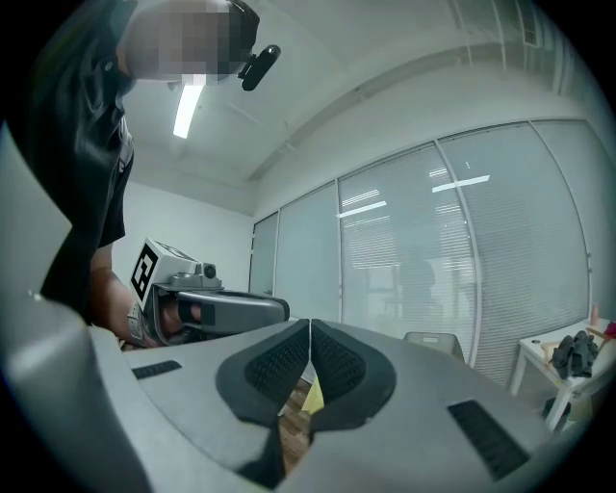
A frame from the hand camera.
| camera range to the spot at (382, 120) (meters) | 1.26 |
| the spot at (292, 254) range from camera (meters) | 1.89 |
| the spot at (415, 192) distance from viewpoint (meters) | 1.02 |
